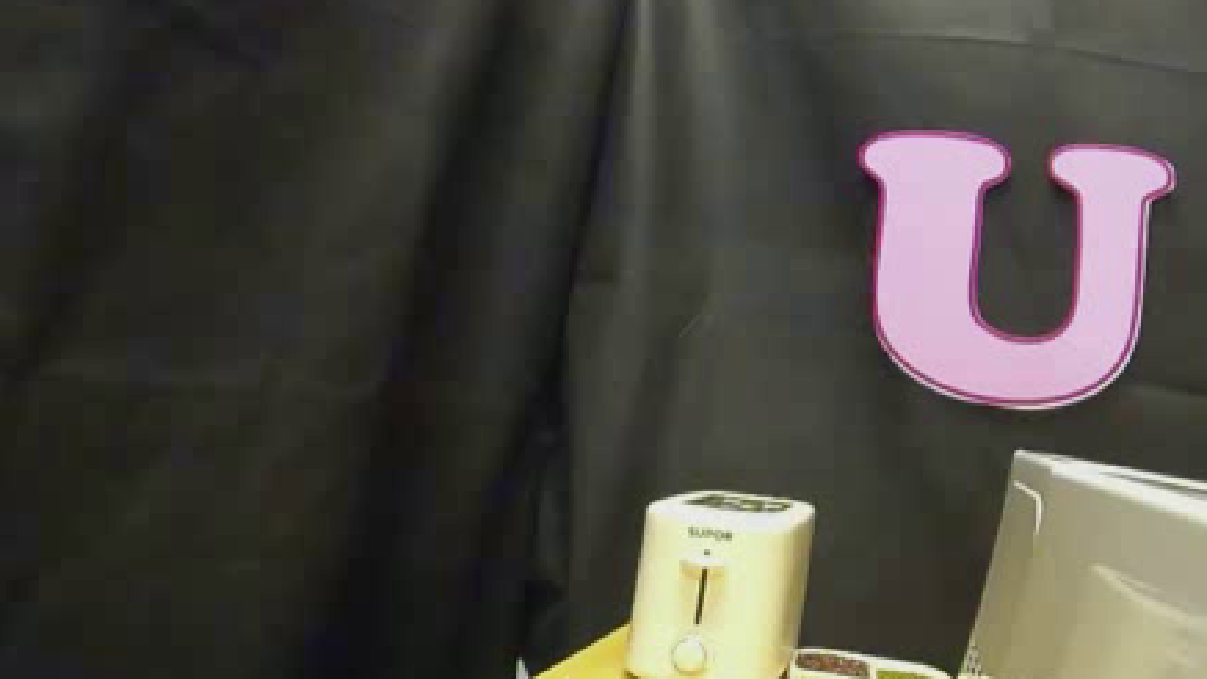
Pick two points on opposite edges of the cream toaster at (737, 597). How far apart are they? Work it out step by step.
Physical size ~ 13.3 cm
Opposite edges: (635, 581), (802, 607)
Size in pixels = sqrt((802 - 635)**2 + (607 - 581)**2) = 169 px
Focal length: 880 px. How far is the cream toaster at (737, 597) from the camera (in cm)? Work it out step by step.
Distance = focal length * physical size / size in pixels = 880 * 13.3 / 169 = 69.3 cm
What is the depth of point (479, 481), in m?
0.844
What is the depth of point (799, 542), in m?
0.672
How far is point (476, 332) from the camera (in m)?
0.815
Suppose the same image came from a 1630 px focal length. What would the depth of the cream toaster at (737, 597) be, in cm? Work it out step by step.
Distance = focal length * physical size / size in pixels = 1630 * 13.3 / 169 = 128.3 cm
